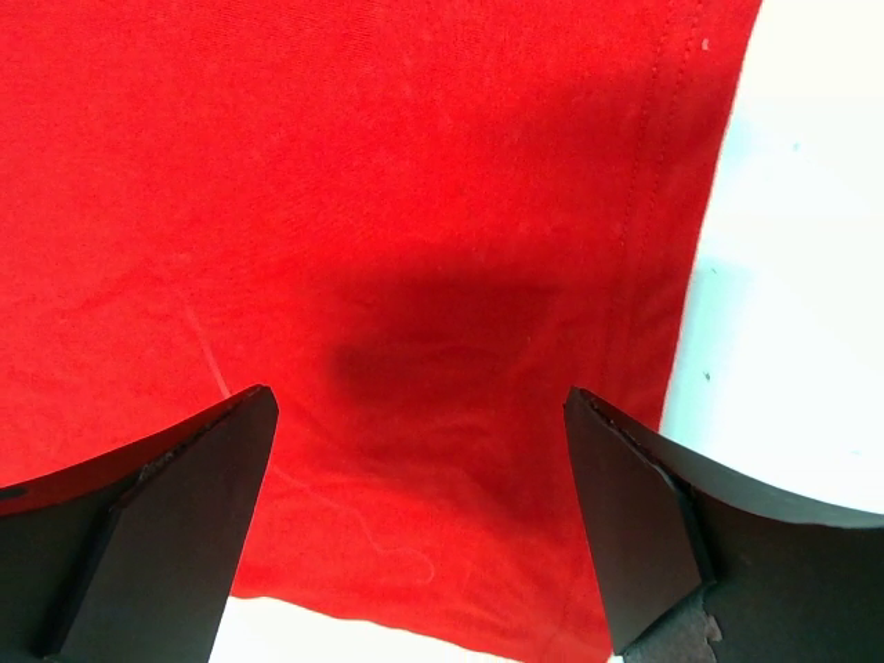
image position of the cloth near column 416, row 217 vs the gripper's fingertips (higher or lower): higher
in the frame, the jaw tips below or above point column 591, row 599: above
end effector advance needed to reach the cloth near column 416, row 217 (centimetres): 4
